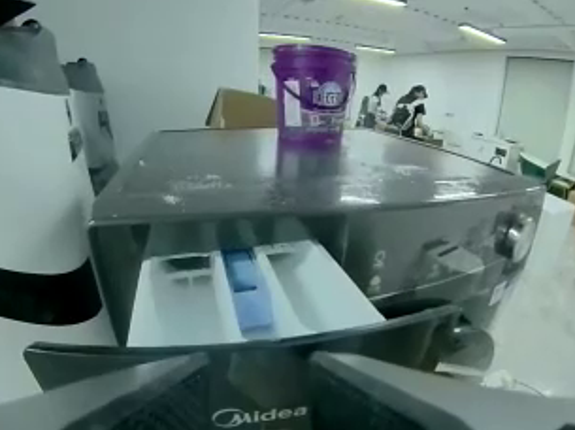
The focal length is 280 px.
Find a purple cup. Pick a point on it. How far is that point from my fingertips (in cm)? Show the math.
Where the fingertips would meet: at (276, 342), depth ≈ 11.0 cm
Purple cup: at (312, 91), depth ≈ 50.2 cm
Ahead = object depth - fingertip depth = 50.2 - 11.0 = 39.2 cm
Right of the fingertips ≈ 9.5 cm
Down from the fingertips ≈ -27.8 cm
Straight-line distance = √(ahead² + right² + down²) = √(39.2² + 9.5² + (-27.8)²) = 49.0 cm
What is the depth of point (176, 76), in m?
1.444
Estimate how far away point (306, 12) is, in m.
4.444
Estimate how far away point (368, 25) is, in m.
4.644
